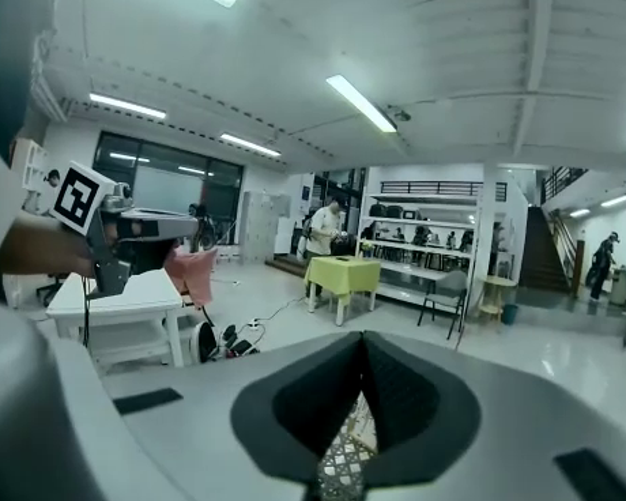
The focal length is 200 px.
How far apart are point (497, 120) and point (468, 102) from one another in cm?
57.5

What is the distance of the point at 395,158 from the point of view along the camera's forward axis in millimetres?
3611

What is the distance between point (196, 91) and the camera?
2.430 meters

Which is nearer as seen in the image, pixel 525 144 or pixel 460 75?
pixel 460 75

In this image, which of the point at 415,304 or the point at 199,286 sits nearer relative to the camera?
the point at 199,286

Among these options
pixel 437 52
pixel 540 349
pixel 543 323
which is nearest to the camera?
pixel 437 52

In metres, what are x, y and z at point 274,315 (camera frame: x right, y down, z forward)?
(-0.513, 0.830, 2.673)

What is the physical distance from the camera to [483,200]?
2415 millimetres

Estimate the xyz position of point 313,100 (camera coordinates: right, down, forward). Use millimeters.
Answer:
(-78, -2029, 2412)

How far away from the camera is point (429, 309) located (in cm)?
289.2

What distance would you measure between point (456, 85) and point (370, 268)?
2.464m

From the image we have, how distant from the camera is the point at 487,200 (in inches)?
93.28

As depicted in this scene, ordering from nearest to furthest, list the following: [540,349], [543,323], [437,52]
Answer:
[437,52]
[540,349]
[543,323]

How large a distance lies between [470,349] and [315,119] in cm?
386.0

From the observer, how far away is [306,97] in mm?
2372

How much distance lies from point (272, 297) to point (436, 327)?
243.1cm

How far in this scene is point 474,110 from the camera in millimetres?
1691

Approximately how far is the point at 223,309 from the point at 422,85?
360.8cm

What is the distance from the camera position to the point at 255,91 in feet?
7.816

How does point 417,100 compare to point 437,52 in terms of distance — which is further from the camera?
point 417,100

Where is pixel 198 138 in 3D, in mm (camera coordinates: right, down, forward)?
(-2824, -2534, 4345)

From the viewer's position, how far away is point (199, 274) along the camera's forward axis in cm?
197.3

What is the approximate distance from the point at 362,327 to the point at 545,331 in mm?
2730
